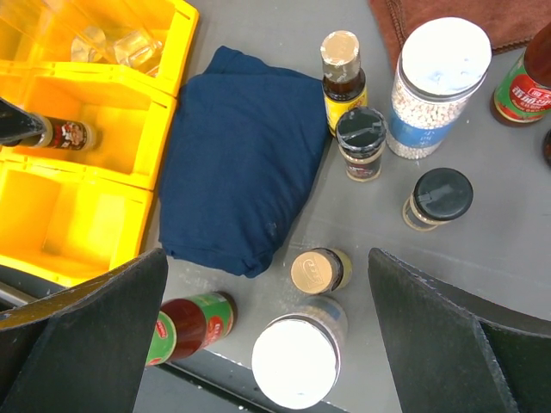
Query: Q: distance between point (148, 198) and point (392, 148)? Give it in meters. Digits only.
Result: 0.287
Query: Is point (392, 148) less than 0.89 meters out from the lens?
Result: Yes.
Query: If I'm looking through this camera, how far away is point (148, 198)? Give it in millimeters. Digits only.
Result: 405
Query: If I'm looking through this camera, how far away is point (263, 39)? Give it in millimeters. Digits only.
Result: 433
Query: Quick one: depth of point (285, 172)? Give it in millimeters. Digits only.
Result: 365
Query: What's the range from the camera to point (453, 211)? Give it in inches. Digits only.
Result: 9.8
